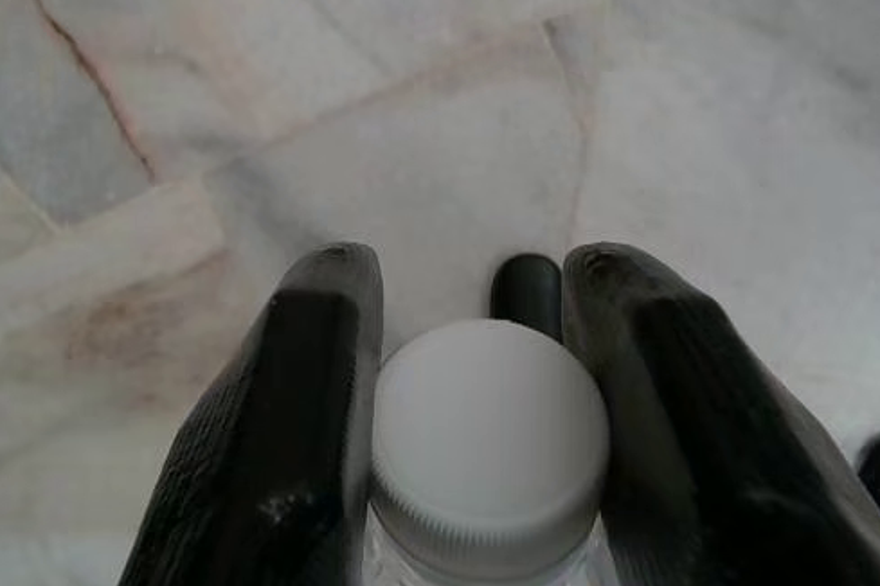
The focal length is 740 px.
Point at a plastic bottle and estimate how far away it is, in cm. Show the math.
Pixel: (488, 552)
Endpoints: (375, 483), (600, 483)
Apparent size = 600 - 375 = 225 px
Actual size ≈ 2.3 cm
Distance from the camera = focal length * actual size / apparent size = 740 * 2.3 / 225 = 7.6 cm
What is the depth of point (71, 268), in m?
0.697
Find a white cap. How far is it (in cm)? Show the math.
Pixel: (492, 435)
Endpoints: (490, 320), (490, 585)
Apparent size = 585 - 320 = 265 px
Actual size ≈ 2.9 cm
Distance from the camera = focal length * actual size / apparent size = 740 * 2.9 / 265 = 8.1 cm
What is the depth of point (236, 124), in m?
0.688
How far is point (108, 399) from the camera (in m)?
0.682
